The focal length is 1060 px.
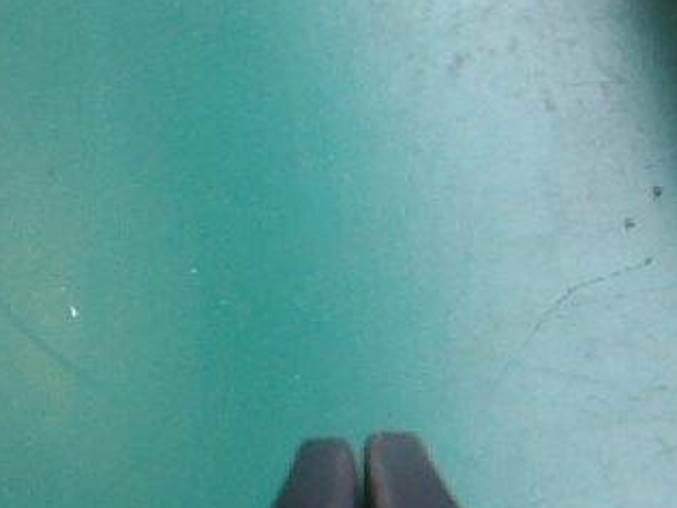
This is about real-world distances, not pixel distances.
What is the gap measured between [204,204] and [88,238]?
0.126 ft

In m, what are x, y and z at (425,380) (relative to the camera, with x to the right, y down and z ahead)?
(0.025, 0.036, 0.300)

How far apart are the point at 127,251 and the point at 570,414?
145mm

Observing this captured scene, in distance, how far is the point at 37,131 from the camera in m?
0.36

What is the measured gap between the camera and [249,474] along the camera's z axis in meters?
0.29

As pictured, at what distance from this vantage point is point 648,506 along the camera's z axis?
274 mm

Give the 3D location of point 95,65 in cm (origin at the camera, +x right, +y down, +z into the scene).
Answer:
(-8.6, -6.7, 37.6)

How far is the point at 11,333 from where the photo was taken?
12.91 inches

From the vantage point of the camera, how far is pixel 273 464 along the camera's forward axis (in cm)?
29.5

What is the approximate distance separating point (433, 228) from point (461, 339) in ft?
0.12

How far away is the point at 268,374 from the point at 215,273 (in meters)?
0.04

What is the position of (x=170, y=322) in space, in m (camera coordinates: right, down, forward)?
(-0.051, 0.021, 0.322)

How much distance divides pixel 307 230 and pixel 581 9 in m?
0.12

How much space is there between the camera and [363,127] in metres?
0.34

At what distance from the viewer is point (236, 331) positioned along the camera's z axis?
317 mm

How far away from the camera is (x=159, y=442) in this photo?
0.30 m

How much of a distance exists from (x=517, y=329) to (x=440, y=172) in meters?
0.06

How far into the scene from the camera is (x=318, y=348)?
12.21 inches
